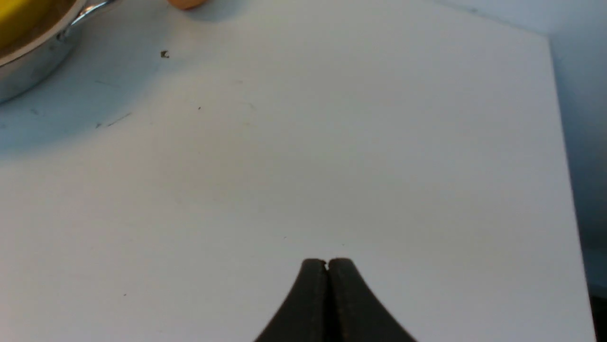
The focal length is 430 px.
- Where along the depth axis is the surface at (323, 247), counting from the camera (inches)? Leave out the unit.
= 14
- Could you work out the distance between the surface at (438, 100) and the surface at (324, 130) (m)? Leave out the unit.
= 0.14
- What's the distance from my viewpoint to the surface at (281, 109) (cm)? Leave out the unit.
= 43
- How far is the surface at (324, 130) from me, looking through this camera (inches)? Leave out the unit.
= 17
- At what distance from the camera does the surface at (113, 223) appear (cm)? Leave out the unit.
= 34
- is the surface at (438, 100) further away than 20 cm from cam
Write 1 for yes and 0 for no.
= 1
